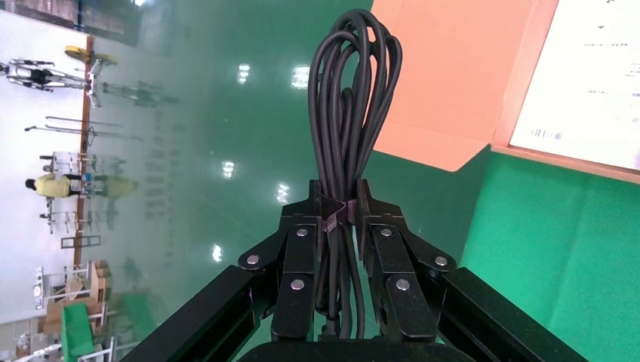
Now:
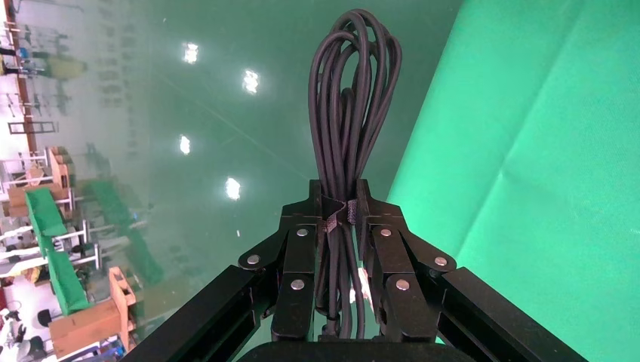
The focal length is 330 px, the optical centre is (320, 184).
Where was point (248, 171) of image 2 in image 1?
hidden
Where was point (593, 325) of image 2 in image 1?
out of view
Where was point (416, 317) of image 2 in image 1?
on the gripper
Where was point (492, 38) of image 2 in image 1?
[506, 217]
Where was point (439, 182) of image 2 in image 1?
hidden
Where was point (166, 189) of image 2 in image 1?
hidden
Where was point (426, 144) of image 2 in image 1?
hidden
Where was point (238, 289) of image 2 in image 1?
on the gripper
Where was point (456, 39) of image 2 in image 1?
[475, 215]
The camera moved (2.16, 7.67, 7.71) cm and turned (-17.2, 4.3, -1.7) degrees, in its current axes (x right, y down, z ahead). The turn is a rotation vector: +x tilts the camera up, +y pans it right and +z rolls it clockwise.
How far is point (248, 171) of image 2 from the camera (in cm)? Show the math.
Match in image 1: hidden, so can't triangulate
Depth by eye ≈ 67.3 cm
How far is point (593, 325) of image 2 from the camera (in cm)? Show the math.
Match in image 1: out of view, so can't triangulate
Depth by eye ≈ 33.8 cm
